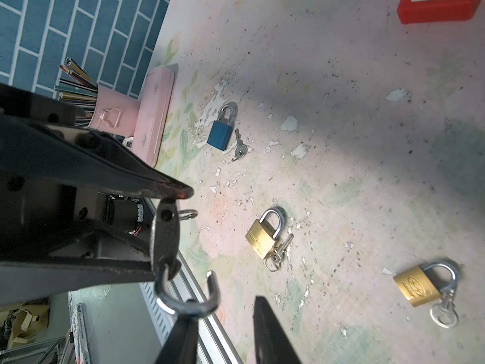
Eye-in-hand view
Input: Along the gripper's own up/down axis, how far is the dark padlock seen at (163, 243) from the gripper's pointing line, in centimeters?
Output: up: 1.6
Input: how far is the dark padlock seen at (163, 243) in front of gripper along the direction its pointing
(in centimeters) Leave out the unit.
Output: 1.9
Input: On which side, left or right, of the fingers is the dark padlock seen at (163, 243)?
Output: left
